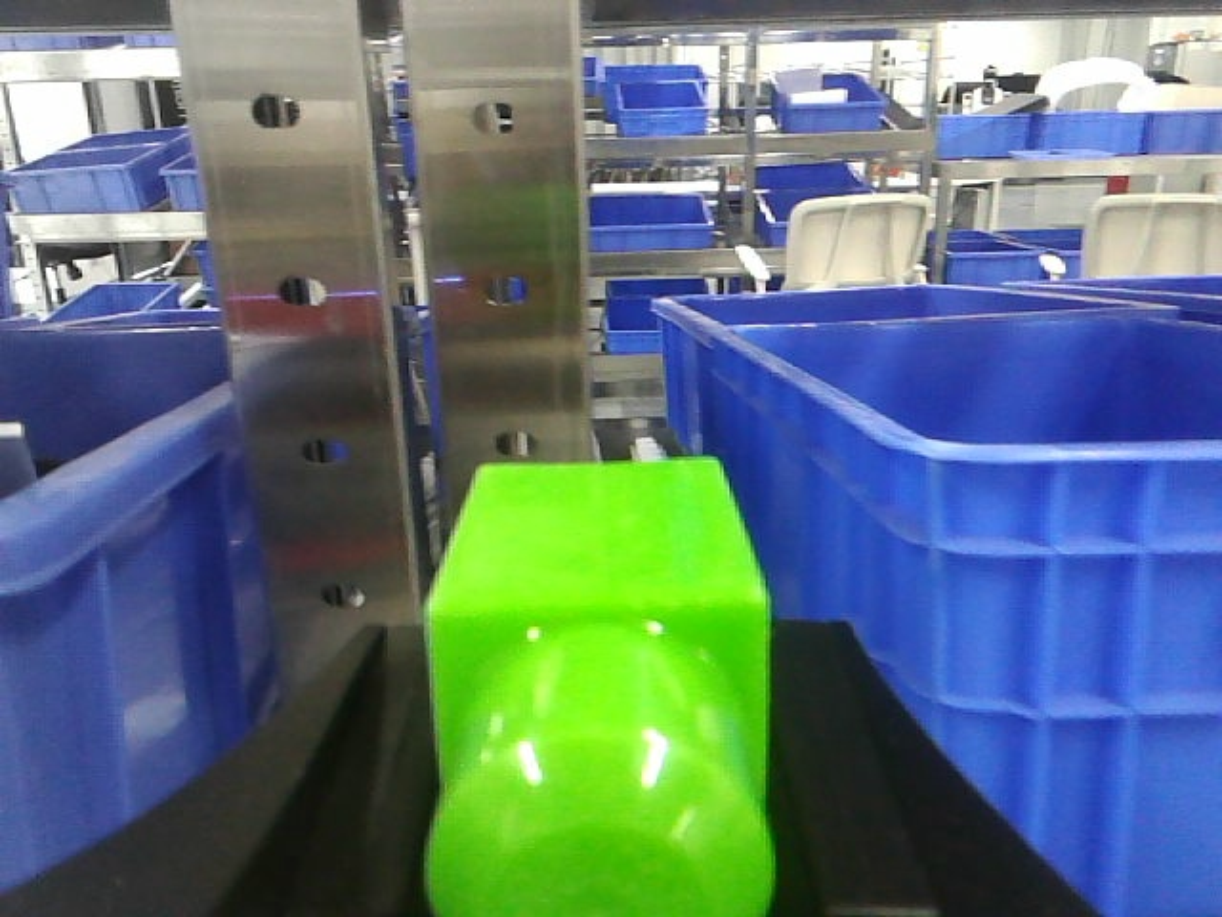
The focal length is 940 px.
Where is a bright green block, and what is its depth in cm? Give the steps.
Position in the image: (596, 554)
Edge pixels: (432, 686), (768, 686)
Size in pixels = 768 - 432 = 336 px
Real size ~ 3.2 cm
Distance from the camera = focal length * real size / size in pixels = 940 * 3.2 / 336 = 9.0 cm
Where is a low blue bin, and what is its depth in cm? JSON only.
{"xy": [113, 612], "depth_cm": 24.0}
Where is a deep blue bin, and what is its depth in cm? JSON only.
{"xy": [955, 499], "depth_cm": 25.3}
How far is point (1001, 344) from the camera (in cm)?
65.9
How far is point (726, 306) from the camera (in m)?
1.058
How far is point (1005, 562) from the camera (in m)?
0.256
